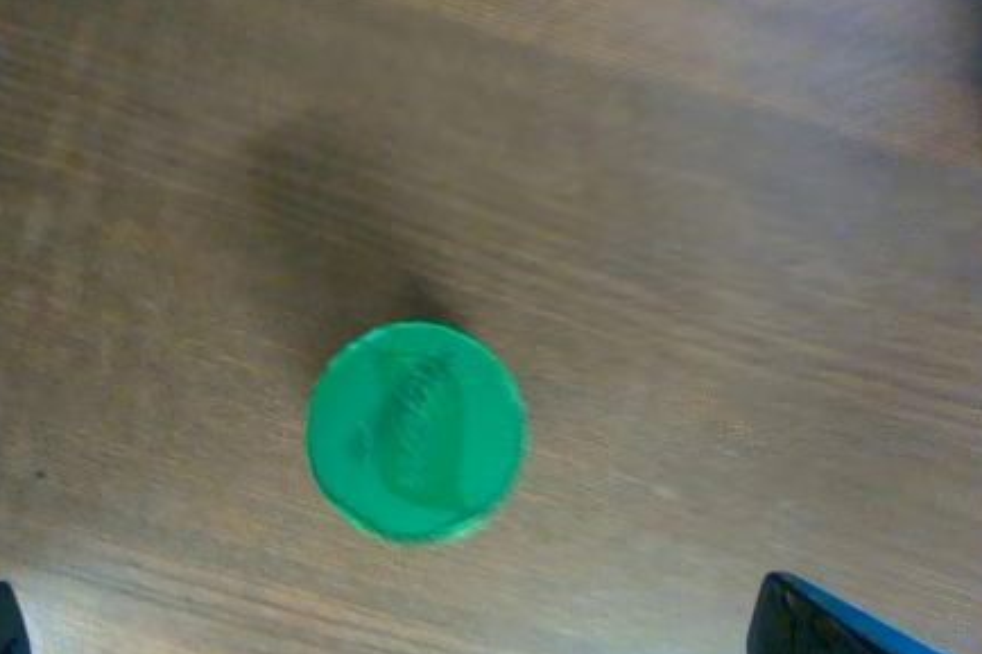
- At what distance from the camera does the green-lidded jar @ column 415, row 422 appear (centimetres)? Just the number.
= 21.8
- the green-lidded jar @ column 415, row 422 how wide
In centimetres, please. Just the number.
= 6.4
